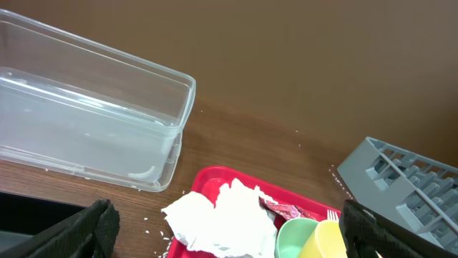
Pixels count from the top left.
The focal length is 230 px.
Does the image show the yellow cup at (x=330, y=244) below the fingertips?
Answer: yes
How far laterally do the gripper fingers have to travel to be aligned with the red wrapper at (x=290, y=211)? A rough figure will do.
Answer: 9 cm to the right
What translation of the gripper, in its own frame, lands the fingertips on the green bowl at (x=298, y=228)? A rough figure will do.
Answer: 9 cm to the right / 17 cm down / 14 cm forward
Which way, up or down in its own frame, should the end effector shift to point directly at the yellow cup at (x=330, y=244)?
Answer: down
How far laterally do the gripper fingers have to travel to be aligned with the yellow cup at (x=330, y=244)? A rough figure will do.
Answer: 11 cm to the right
